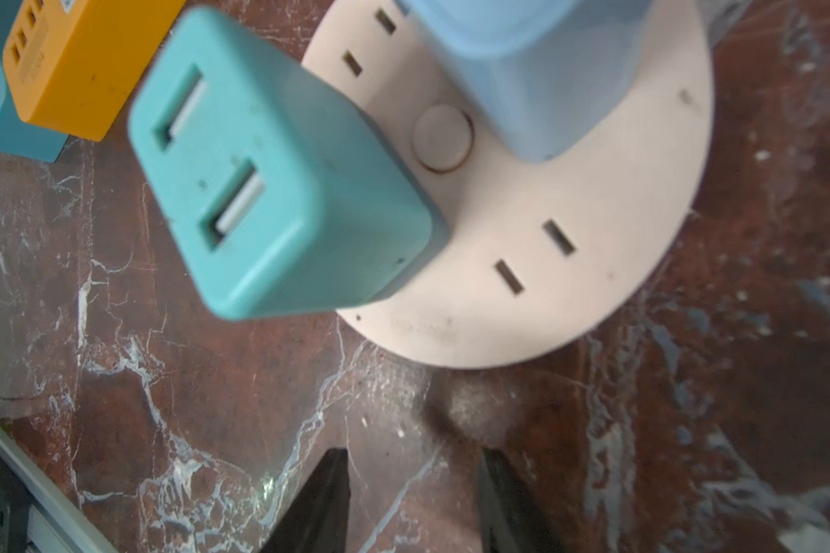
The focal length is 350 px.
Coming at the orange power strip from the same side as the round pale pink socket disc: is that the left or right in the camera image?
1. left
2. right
2
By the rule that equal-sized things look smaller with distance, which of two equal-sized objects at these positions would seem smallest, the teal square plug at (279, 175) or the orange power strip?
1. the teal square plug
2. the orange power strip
2
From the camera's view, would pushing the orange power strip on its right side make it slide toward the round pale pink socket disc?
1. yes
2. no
2
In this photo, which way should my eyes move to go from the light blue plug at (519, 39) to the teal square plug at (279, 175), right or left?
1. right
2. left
2
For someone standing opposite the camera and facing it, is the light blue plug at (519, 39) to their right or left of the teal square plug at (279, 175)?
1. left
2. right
1
